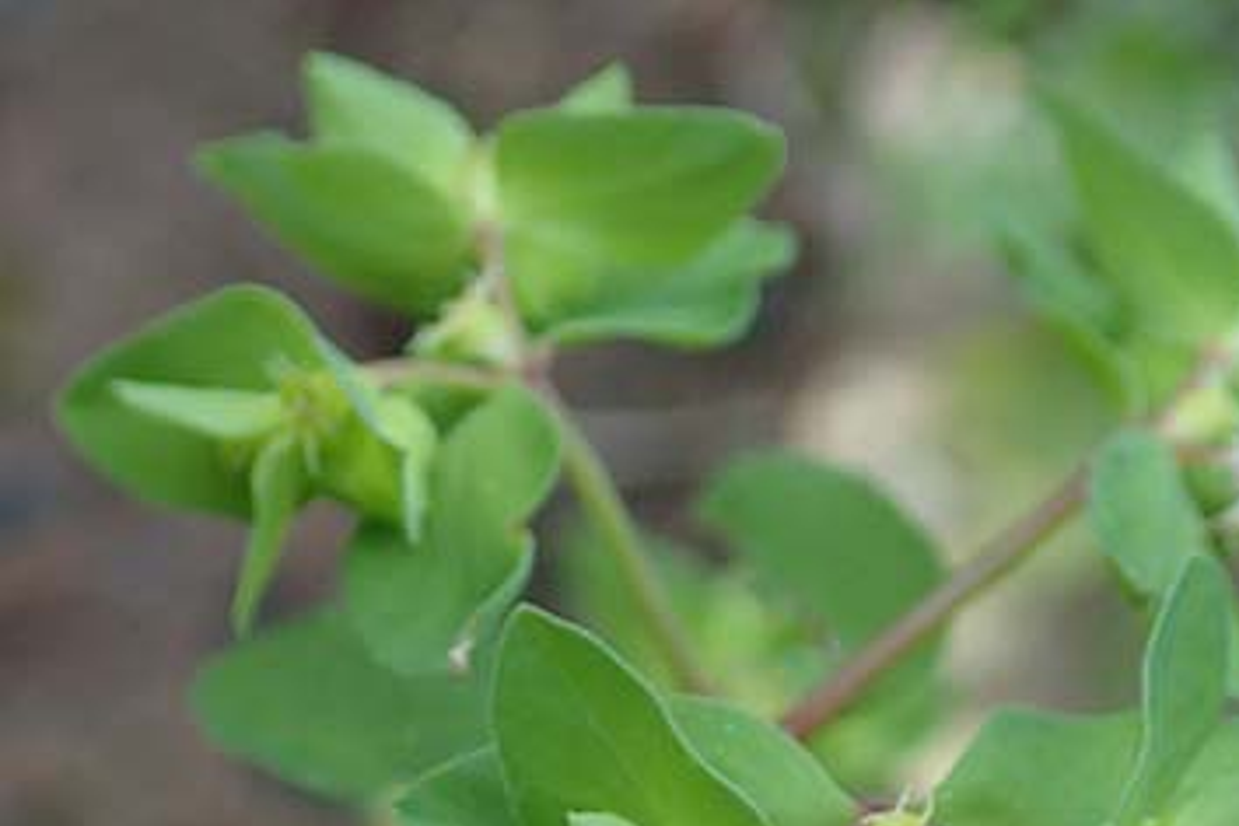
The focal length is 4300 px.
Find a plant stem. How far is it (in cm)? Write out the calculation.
Pixel: (985, 565)
Edges: (789, 733), (1230, 358)
Span in pixels = √((1230 - 789)² + (733 - 358)²) = 579 px
True span ≈ 1.6 cm
Depth = focal length · true span / span in pixels = 4300 · 1.6 / 579 = 11.9 cm
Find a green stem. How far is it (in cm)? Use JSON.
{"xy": [628, 551], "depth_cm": 11.8}
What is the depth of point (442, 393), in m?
0.114
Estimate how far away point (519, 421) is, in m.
0.112
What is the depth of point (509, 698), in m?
0.102
